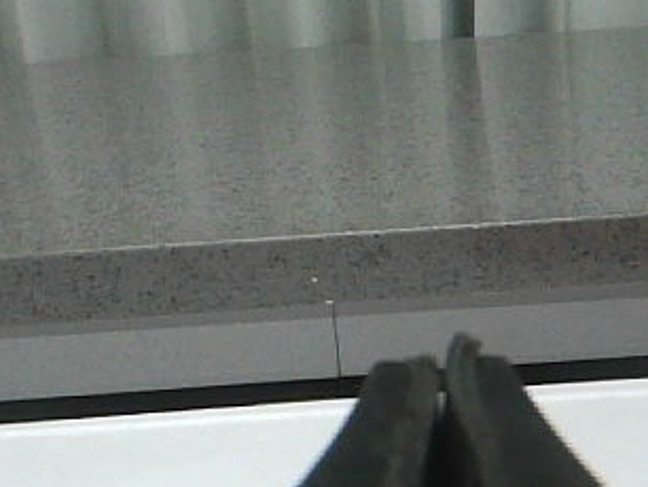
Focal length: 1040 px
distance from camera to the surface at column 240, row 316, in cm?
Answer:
Depth: 57.2 cm.
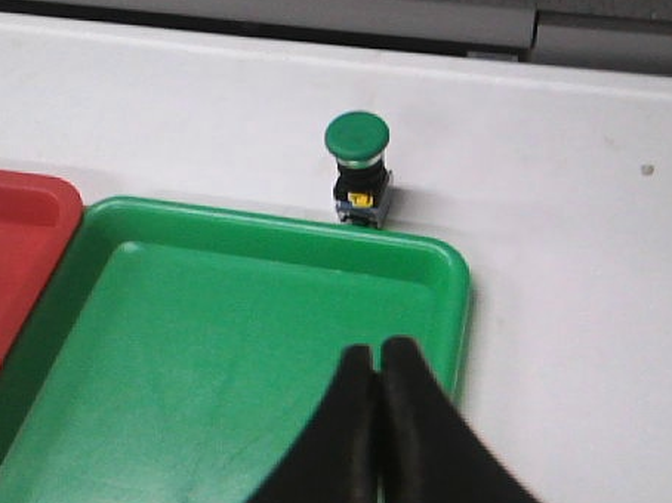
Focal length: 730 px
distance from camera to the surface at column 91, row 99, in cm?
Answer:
Depth: 56.9 cm.
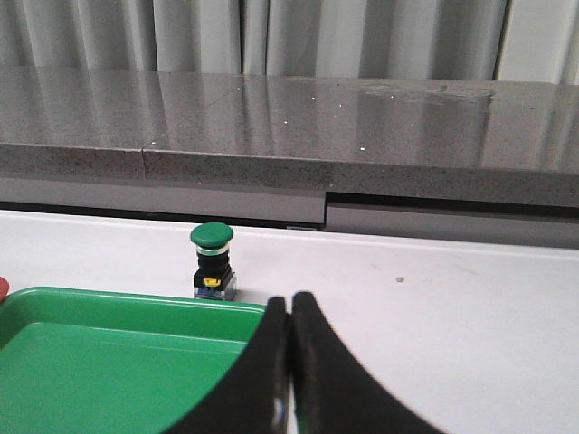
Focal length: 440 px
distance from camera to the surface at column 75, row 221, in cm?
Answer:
Depth: 58.1 cm.
